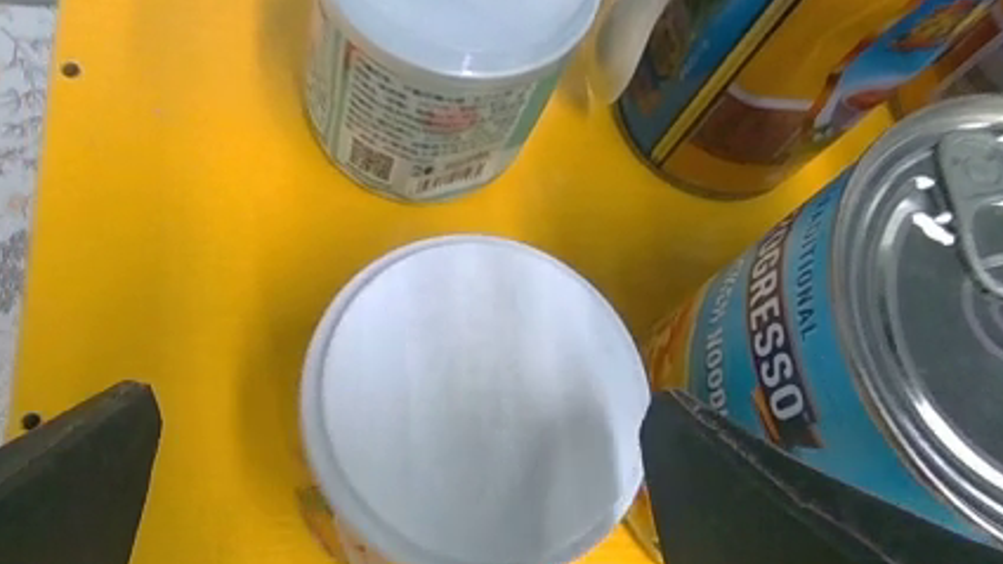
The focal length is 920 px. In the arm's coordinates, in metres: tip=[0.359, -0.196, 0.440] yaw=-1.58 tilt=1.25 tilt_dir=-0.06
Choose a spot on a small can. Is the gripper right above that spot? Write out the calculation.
Small can: at (938, 336)
Going straight down, the gripper lands at: (373, 427)
Offset right in the picture ≈ 0.088 m
Offset up in the picture ≈ 0.011 m
Picture right, in the arm's axes = (cos(yaw), sin(yaw)) = (cos(-1.58), sin(-1.58)) = (-0.009, -1.000)
Picture up, in the arm's axes = (-sin(yaw), cos(yaw)) = (1.000, -0.009)
Move = offset right × picture right + offset up × picture up = 0.088 × (-0.009, -1.000) + 0.011 × (1.000, -0.009) = (0.010, -0.088) m
New position = tip + move = (0.359, -0.196) + (0.010, -0.088) = (0.369, -0.284) m
Distance to move = √(0.010² + (-0.088)²) = 0.089 m
Lined up (within 0.02 m)? 0.089 ≥ 0.02, so no
